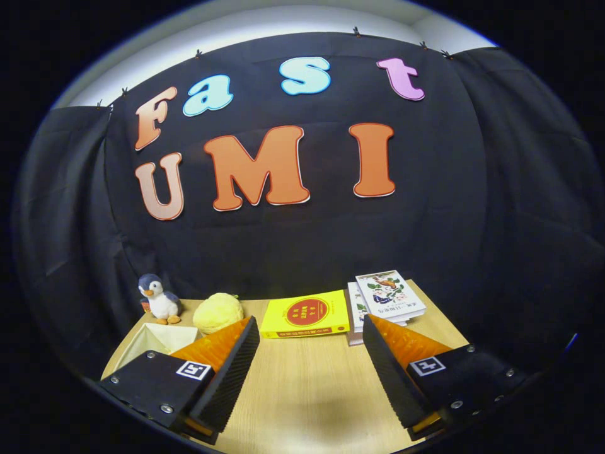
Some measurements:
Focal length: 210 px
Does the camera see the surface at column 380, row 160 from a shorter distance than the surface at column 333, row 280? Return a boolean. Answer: true
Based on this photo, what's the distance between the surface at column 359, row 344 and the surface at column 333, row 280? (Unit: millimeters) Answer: 348 millimeters
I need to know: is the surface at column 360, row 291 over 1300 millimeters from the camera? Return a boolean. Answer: false
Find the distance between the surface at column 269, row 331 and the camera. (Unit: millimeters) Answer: 500 millimeters
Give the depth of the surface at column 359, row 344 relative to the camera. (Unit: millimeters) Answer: 444 millimeters
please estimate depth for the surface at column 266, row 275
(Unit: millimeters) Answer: 787 millimeters
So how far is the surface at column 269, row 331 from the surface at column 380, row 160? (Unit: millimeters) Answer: 702 millimeters
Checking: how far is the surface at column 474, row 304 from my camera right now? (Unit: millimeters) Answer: 744 millimeters
